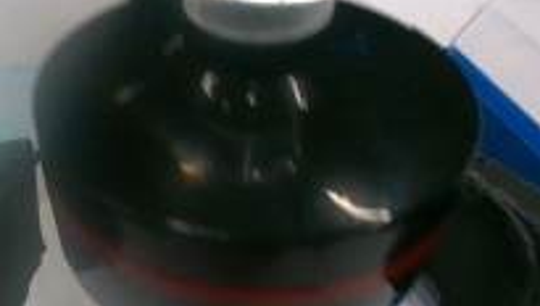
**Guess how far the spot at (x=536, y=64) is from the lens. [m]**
0.292 meters

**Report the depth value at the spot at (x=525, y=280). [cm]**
7.5 centimeters

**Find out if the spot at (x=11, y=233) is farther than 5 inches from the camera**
no

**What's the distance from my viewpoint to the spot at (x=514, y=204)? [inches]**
3.1 inches

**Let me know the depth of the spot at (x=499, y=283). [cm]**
7.9 centimeters

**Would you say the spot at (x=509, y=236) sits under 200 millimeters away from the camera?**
yes

